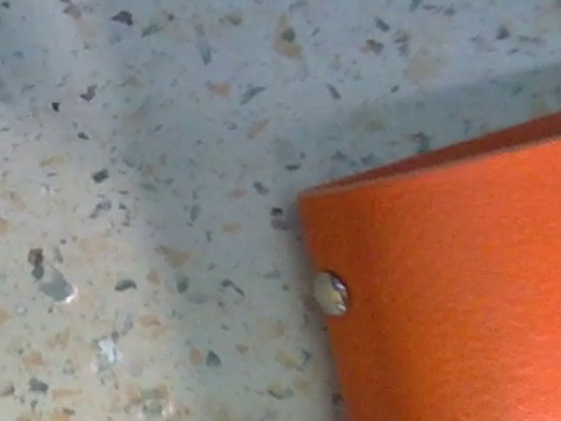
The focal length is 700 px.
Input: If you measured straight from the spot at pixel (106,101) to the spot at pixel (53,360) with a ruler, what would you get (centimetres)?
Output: 3.8 centimetres
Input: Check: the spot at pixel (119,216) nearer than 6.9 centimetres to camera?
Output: no
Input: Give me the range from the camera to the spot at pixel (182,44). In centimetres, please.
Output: 10.0 centimetres
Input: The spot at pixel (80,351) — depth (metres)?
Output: 0.097 metres
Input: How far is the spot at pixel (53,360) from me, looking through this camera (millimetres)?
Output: 97 millimetres
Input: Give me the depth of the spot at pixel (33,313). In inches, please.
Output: 3.8 inches
